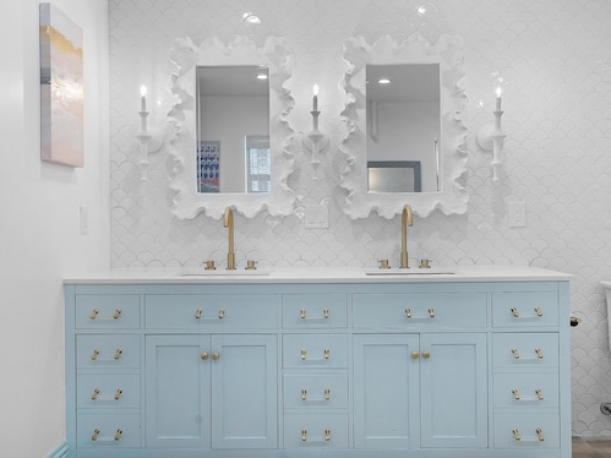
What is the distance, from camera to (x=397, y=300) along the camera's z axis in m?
2.42

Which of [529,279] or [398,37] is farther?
[398,37]

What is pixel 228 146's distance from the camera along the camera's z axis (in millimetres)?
2913

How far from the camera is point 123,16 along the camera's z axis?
117 inches

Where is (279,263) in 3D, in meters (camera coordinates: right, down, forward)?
(-0.13, 0.17, 2.95)

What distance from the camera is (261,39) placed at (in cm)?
295

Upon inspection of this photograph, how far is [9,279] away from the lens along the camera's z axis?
6.51 ft

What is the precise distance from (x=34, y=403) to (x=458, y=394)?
162 cm

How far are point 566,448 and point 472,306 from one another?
686 millimetres

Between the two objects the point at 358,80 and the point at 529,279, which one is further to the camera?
the point at 358,80

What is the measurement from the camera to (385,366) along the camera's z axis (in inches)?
95.1

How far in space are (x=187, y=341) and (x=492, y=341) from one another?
1238 millimetres

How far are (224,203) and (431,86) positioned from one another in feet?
3.80

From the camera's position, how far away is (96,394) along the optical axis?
2435mm

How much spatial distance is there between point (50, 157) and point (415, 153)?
1.63 m

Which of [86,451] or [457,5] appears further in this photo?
[457,5]

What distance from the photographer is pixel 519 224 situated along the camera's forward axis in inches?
115

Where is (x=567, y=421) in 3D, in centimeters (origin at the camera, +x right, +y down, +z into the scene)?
(106, 78, 239)

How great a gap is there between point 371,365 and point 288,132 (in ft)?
3.90

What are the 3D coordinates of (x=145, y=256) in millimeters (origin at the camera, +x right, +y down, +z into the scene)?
(-796, 137, 2958)

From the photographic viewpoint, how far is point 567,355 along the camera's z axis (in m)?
2.38
